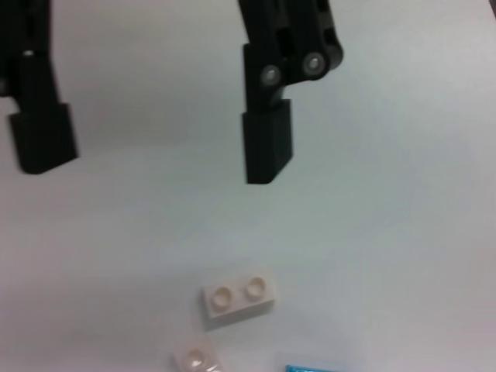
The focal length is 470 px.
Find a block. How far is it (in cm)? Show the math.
Pixel: (238, 297)
Edge pixels: (206, 307), (274, 288)
Apparent span = √((274 - 206)² + (307 - 288)²) = 71 px
Actual span ≈ 3.2 cm
Depth = focal length · actual span / apparent span = 470 · 3.2 / 71 = 21.2 cm
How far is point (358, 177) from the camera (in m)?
0.24
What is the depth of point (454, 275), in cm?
23.1
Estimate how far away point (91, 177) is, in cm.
23.8
